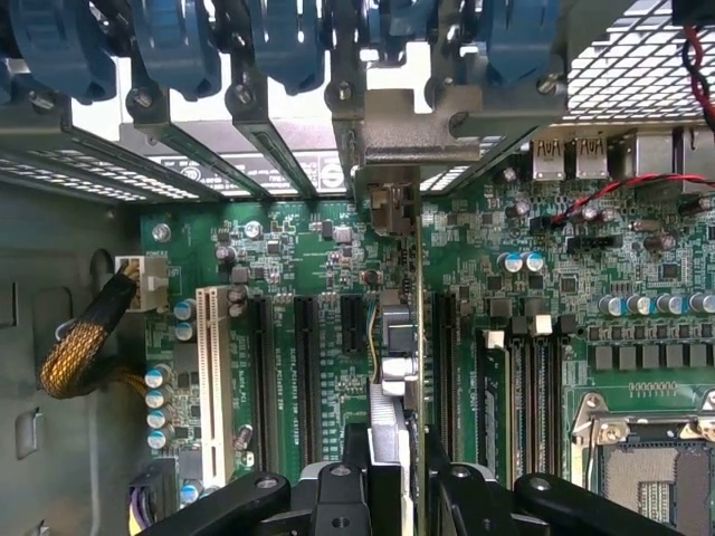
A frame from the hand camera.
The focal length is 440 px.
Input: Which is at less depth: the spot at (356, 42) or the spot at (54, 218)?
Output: the spot at (356, 42)
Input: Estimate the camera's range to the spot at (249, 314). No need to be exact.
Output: ~19 centimeters
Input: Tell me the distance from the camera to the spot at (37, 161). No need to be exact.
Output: ~11 centimeters
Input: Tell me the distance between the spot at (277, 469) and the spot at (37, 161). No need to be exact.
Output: ~16 centimeters
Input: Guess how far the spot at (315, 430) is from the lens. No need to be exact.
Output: ~20 centimeters
